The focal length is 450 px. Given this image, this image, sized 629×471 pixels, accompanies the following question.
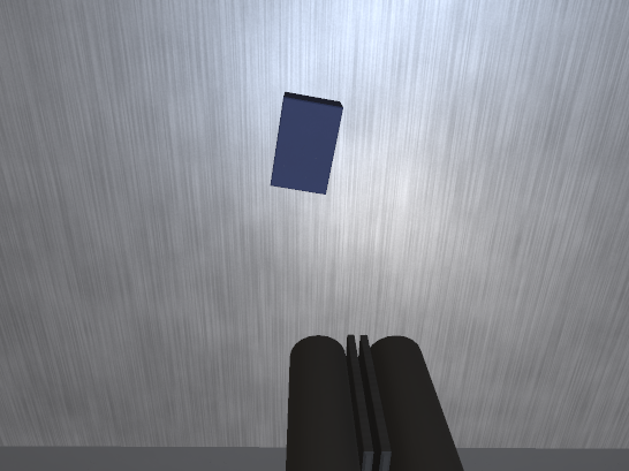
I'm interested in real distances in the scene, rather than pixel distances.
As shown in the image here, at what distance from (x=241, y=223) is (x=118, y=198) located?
0.06 m

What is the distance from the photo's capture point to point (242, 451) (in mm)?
1304

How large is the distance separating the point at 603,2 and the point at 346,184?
5.25 inches

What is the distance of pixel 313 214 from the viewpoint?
0.23 m

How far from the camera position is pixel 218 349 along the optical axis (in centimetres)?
26.2

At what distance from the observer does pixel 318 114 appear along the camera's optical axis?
0.622 ft

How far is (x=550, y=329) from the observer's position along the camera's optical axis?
262mm

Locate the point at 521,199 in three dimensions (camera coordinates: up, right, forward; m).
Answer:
(0.018, 0.104, 0.229)

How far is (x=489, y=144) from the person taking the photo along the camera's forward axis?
0.712 ft

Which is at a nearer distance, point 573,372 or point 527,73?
point 527,73

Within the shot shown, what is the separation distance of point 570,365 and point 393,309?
117 mm

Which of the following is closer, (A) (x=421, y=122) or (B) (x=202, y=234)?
(A) (x=421, y=122)

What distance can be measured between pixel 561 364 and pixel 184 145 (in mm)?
249

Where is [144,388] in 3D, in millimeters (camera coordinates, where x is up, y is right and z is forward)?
(-93, -104, 272)

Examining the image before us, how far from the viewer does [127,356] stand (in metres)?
0.26

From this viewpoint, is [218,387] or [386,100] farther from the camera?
[218,387]

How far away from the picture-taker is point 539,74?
0.672 feet
